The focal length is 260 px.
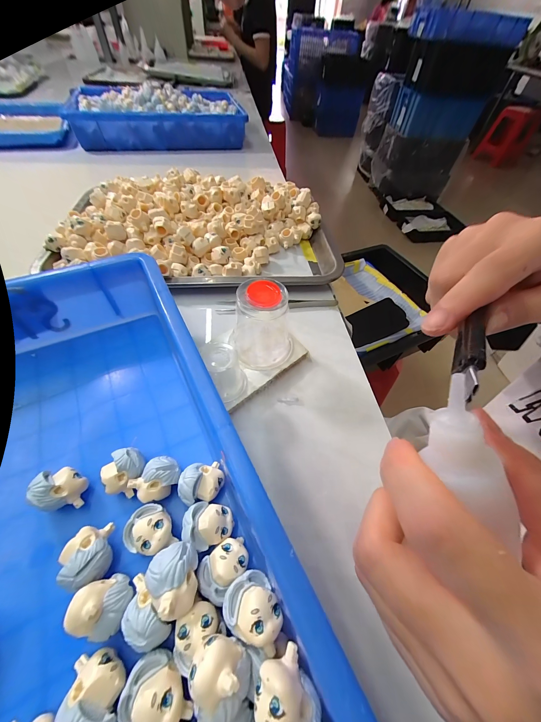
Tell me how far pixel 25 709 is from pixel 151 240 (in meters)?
0.353

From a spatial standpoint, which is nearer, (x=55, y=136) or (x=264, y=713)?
(x=264, y=713)

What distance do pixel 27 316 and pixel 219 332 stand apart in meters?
0.157

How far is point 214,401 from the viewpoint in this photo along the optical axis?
5.86 inches

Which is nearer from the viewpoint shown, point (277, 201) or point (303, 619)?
point (303, 619)

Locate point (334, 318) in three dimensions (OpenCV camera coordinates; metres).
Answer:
(0.072, -0.048, 0.289)

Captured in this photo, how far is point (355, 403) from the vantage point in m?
0.223

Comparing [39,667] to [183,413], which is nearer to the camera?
[39,667]

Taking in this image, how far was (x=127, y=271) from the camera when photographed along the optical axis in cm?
22.5

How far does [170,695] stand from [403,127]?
278.3 cm

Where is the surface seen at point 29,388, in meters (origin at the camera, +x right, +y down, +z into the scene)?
(-0.198, 0.023, 0.211)

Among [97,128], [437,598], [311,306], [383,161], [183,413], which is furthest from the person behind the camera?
[383,161]

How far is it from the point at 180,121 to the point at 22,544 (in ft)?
2.323

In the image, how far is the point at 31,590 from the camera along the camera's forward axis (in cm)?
13.9

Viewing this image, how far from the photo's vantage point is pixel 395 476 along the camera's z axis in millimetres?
91

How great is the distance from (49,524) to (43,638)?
0.173 feet

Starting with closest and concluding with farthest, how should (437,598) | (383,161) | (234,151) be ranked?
1. (437,598)
2. (234,151)
3. (383,161)

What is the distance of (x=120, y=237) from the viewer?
11.48 inches

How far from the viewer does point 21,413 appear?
198 millimetres

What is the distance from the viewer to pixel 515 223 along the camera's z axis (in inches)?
5.48

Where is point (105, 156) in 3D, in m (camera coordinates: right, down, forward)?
(-0.331, -0.411, 0.517)

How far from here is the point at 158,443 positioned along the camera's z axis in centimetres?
19.1

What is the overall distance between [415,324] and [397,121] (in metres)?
2.331
